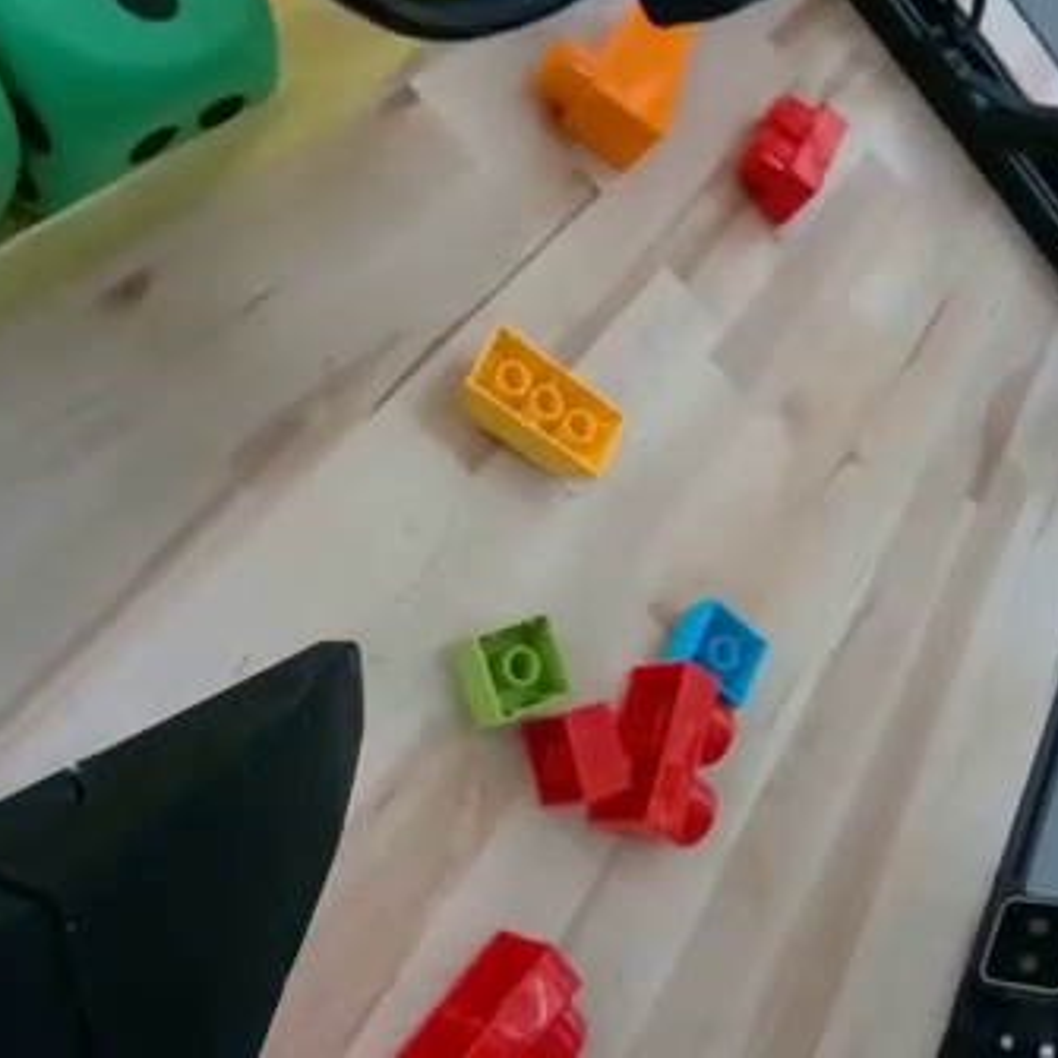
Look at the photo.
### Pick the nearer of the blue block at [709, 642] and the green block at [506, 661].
the green block

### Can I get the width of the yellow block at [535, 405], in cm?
roughly 3.8 centimetres

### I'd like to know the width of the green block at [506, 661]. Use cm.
roughly 3.7 centimetres

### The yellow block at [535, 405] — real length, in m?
roughly 0.062 metres

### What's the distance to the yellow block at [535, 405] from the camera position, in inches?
roughly 15.4 inches

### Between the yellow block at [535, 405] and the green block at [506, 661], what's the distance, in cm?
roughly 9.9 centimetres

